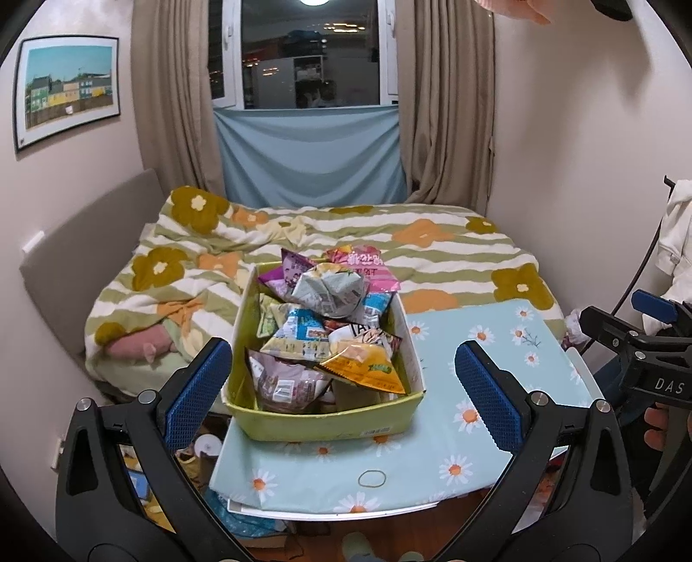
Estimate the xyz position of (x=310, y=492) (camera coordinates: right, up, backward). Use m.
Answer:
(-0.046, -0.309, -0.263)

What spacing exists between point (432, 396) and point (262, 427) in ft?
0.891

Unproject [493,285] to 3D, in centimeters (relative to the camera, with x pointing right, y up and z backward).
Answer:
(55.0, -7.5, -87.5)

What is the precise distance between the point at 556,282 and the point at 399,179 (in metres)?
1.141

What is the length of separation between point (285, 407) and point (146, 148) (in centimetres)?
165.9

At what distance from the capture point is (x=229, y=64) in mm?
1135

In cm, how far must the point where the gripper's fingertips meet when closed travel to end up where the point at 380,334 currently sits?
22.9

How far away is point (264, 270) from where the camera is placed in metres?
0.494

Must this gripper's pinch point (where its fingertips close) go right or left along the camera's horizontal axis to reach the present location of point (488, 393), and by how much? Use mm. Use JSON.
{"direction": "right", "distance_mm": 52}

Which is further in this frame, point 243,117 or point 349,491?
point 243,117

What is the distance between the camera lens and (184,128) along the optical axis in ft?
3.717

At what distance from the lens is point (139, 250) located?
934 mm

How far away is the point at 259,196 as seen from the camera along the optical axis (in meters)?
1.640

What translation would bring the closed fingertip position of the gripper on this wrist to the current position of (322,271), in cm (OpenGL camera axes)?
(-2.9, 2.7, -23.2)

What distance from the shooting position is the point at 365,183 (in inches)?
65.73

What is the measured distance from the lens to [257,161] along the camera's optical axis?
1.512 m

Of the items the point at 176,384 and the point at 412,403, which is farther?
the point at 412,403

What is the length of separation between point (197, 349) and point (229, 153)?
126.6cm

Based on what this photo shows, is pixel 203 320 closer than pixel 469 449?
No

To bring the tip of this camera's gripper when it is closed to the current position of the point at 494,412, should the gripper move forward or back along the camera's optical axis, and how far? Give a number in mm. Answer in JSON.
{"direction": "back", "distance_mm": 59}

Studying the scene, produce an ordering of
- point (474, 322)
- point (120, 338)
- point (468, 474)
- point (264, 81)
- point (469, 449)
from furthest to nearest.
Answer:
point (264, 81) → point (120, 338) → point (474, 322) → point (469, 449) → point (468, 474)

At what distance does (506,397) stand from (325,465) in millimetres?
344

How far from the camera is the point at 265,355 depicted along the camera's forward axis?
0.338 meters

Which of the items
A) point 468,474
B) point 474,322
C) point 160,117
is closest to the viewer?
point 468,474

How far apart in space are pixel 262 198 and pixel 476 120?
1.444 meters

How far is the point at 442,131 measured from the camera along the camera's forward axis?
4.131 feet

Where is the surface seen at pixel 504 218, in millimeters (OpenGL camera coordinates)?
(950, 276, -1355)
